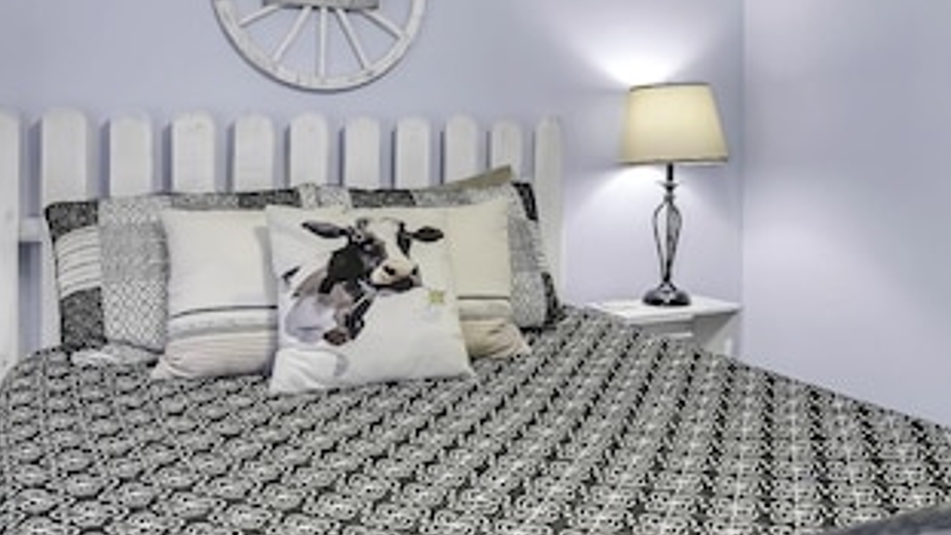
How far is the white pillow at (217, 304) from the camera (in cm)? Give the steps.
Opposite edges: (217, 209), (217, 377)
Real size ~ 37.0 cm
Size in pixels = 377 - 209 = 168 px
Focal length ~ 960 px
Distance = focal length * real size / size in pixels = 960 * 37.0 / 168 = 211.4 cm
